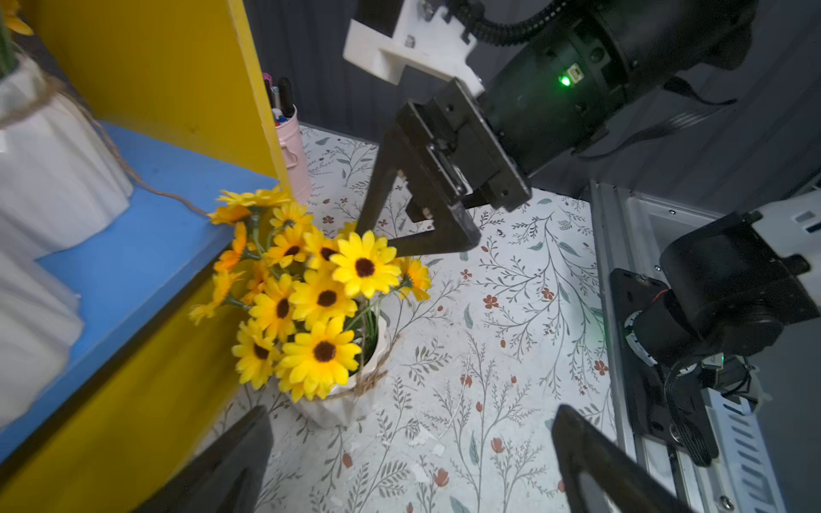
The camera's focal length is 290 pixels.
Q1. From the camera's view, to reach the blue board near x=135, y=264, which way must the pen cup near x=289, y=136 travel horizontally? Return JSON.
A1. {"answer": "left"}

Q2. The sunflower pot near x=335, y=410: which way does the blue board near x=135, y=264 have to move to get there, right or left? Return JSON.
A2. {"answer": "right"}

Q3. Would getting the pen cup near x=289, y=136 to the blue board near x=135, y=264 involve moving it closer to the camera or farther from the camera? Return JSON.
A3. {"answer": "closer"}

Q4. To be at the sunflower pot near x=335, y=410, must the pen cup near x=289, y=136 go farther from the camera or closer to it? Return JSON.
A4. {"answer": "closer"}

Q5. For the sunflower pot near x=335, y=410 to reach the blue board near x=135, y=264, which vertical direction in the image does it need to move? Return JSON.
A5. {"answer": "up"}

